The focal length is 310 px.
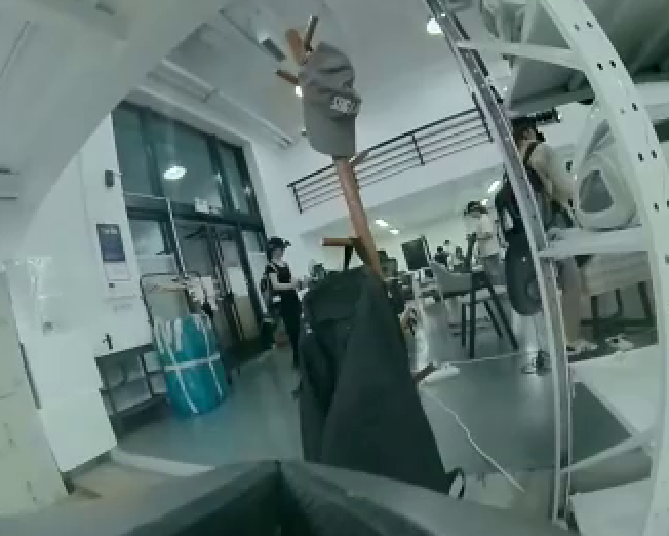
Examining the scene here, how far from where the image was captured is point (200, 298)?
12.938 ft

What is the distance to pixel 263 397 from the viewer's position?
253.6 cm

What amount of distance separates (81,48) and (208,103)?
13.655 feet

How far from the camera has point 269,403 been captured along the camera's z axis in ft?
7.66

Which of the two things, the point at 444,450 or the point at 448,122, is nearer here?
the point at 444,450

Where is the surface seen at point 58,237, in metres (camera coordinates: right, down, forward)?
(-2.601, -0.383, 2.265)

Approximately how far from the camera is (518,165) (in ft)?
2.74

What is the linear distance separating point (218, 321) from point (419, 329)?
2835 millimetres

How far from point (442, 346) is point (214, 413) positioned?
7.007 feet

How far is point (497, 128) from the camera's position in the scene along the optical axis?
0.85 meters

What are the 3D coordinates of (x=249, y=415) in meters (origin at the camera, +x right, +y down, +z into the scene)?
(-0.631, 1.129, 2.123)

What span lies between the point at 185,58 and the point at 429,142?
459.4 centimetres

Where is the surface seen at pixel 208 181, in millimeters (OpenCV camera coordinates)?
(-2181, -1579, 5139)

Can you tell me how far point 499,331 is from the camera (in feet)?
8.32

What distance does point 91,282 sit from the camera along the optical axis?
2.47 m

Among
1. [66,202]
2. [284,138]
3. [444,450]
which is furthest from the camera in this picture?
[284,138]

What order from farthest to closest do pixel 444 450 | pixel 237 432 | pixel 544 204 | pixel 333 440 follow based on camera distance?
pixel 237 432 > pixel 544 204 > pixel 444 450 > pixel 333 440

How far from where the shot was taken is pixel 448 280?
7.694 ft

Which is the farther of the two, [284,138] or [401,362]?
[284,138]

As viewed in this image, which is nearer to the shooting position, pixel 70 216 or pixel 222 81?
pixel 70 216

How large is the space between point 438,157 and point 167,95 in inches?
194.71

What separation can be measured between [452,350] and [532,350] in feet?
2.23

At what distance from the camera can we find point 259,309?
5.31 m
